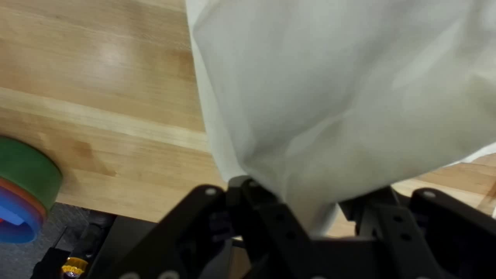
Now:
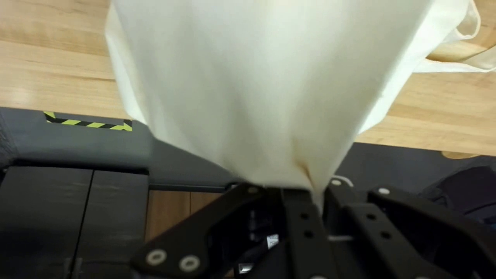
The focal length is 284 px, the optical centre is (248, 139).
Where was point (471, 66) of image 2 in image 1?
out of view
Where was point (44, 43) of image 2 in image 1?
hidden
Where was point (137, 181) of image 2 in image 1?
hidden
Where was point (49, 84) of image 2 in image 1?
hidden
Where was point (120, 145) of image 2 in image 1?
hidden
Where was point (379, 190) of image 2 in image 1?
on the gripper
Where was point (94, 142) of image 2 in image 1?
hidden
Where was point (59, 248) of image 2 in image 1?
out of view
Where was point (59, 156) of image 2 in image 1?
hidden
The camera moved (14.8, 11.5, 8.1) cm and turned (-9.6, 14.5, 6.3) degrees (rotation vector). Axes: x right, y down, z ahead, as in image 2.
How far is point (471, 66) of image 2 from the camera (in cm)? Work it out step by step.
In image 1: out of view, so can't triangulate
Depth by eye ≈ 36.5 cm
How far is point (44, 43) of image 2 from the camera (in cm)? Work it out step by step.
In image 1: hidden, so can't triangulate
Depth by eye ≈ 26.6 cm
